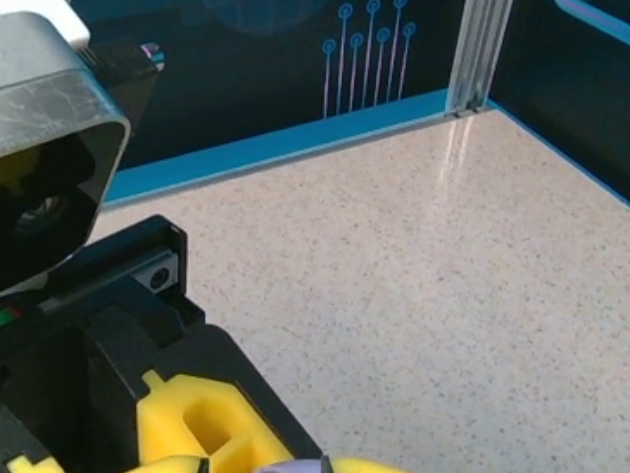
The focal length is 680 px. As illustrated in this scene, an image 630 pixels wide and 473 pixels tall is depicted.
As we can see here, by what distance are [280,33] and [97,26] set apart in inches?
8.12

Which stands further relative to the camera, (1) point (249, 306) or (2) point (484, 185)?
(2) point (484, 185)

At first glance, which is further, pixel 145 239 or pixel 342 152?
pixel 342 152

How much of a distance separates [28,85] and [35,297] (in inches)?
2.57

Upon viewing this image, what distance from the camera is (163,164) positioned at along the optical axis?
0.77 metres

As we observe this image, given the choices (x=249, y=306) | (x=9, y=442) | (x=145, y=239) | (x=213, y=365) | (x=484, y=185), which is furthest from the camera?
(x=484, y=185)

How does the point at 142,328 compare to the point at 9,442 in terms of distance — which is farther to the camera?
the point at 142,328

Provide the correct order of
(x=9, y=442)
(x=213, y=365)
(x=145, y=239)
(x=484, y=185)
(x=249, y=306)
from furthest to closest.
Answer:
(x=484, y=185), (x=249, y=306), (x=145, y=239), (x=213, y=365), (x=9, y=442)

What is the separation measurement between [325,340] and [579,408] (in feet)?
0.67

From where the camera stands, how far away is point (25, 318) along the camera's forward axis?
132mm

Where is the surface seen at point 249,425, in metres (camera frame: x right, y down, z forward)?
(-0.013, 0.037, 0.131)

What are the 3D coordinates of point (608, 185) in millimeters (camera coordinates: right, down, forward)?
(331, -58, 794)

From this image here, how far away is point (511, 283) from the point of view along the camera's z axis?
64.1 cm

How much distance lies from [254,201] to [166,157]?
5.56 inches

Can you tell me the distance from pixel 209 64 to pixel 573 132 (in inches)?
17.04

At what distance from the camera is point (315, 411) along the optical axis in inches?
20.56

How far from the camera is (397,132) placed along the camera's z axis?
2.725ft

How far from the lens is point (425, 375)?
0.56 metres

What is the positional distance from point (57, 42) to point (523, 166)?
2.450 feet

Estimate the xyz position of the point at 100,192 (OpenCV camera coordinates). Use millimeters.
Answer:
(-35, -7, 107)

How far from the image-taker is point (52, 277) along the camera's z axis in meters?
0.14

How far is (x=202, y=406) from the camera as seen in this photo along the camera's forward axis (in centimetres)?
13.0

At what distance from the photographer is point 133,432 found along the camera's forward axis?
13.1 cm
